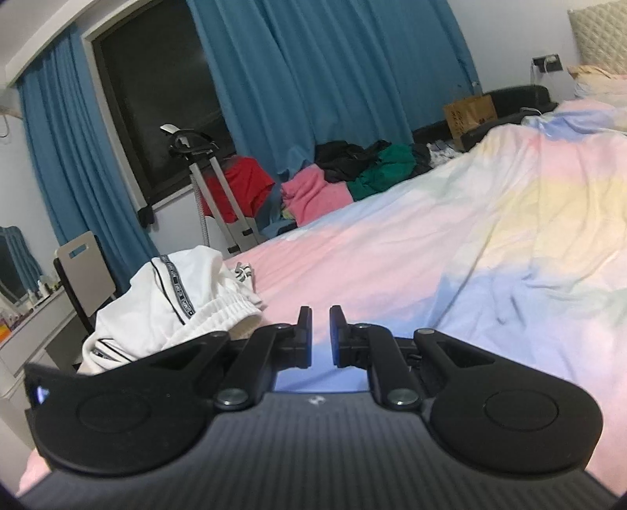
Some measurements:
3D dist pixel 434,93 to pixel 244,101 (feet) = 3.8
bedspread (x, y) = 451,251
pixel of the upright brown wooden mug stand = can't see any upright brown wooden mug stand
pixel 428,220 depth (feet) = 1.5
